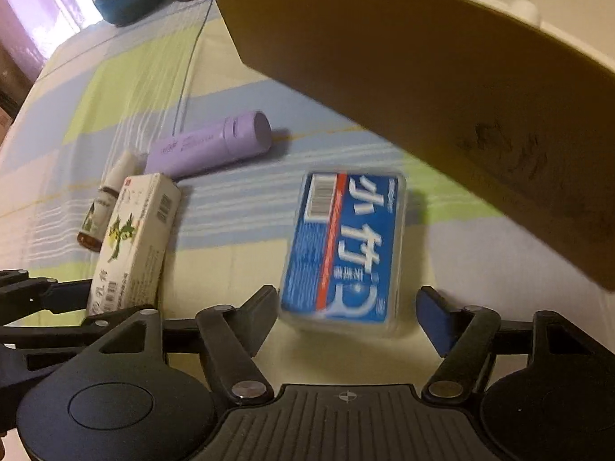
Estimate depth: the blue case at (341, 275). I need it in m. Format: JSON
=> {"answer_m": 0.145}
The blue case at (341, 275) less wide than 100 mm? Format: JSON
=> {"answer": true}
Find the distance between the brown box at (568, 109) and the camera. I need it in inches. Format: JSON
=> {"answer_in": 3.9}
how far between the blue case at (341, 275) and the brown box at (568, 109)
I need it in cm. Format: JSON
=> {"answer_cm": 11.4}
